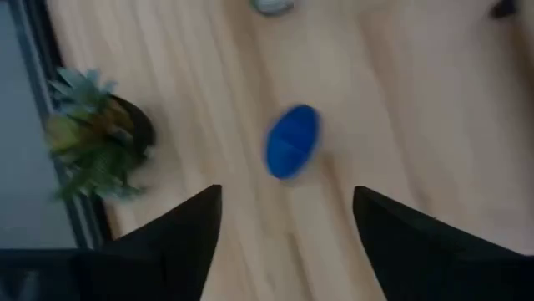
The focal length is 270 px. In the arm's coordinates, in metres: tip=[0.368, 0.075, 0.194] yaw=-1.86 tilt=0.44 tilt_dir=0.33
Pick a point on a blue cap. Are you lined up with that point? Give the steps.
Blue cap: at (292, 152)
Where the gripper would land: (326, 171)
Gap right in the image: about -0.022 m
Gap up in the image: about 0.020 m
Image right, in the arm's axes = (cos(yaw), sin(yaw)) = (cos(-1.86), sin(-1.86)) = (-0.285, -0.958)
Image up, in the arm's axes = (-sin(yaw), cos(yaw)) = (0.958, -0.285)
Move = gap right * image right + gap up * image up = -0.022 * (-0.285, -0.958) + 0.020 * (0.958, -0.285) = (0.025, 0.015) m
New position = tip + move = (0.368, 0.075) + (0.025, 0.015) = (0.393, 0.090) m
Distance to move = sqrt(0.025^2 + 0.015^2) = 0.029 m
Lined up (within 0.02 m)? 0.029 >= 0.02, so no
